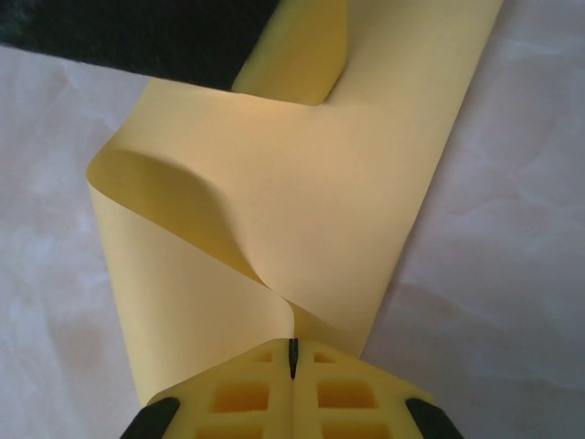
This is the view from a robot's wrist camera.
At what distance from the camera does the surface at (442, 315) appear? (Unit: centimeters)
8.6 cm
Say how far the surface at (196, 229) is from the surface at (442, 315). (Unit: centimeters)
7.0 cm
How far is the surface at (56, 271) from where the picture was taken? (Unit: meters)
0.130 m
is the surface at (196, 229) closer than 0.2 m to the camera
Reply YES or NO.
YES
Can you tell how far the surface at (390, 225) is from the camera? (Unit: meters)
0.091 m
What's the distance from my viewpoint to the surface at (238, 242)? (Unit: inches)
4.0 in
